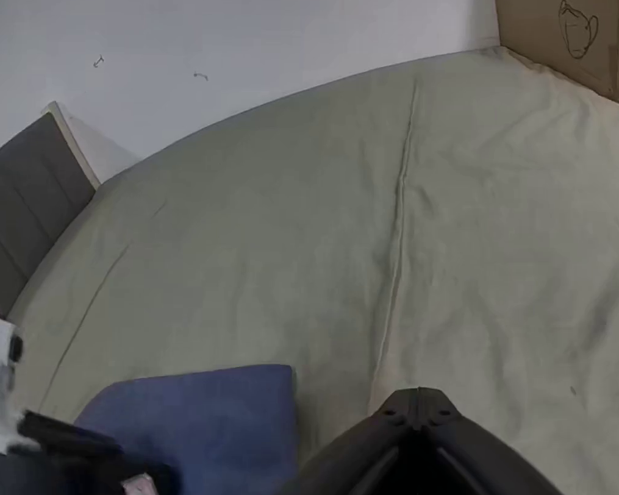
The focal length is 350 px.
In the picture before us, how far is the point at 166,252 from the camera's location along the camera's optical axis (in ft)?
1.663

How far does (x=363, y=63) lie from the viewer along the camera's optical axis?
3.103 ft

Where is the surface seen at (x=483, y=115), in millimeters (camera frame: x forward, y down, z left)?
(475, -216, -266)

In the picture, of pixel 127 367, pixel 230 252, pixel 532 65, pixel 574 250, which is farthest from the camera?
pixel 532 65

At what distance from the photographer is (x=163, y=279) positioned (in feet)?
1.489

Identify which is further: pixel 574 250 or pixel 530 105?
pixel 530 105

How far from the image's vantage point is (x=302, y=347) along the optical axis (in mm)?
280

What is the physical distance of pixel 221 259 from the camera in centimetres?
42.8

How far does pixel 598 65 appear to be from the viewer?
1.354 feet

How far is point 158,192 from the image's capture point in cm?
75.0

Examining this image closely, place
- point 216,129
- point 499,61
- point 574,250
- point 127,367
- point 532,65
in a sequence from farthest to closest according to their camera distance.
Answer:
point 216,129 → point 499,61 → point 532,65 → point 127,367 → point 574,250

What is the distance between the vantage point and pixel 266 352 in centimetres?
29.2

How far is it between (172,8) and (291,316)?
1041 millimetres

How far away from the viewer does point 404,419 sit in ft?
0.270

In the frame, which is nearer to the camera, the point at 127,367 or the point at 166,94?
the point at 127,367

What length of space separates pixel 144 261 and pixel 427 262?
0.431 meters

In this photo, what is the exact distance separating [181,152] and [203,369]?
0.796m

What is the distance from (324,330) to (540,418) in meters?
0.179

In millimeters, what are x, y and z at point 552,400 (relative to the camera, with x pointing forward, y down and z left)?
(163, 99, -144)

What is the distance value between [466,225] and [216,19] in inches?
38.65

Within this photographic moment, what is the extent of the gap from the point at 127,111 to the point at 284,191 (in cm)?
92.6

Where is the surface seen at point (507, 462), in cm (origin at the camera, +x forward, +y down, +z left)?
(5.5, 4.6, -3.8)
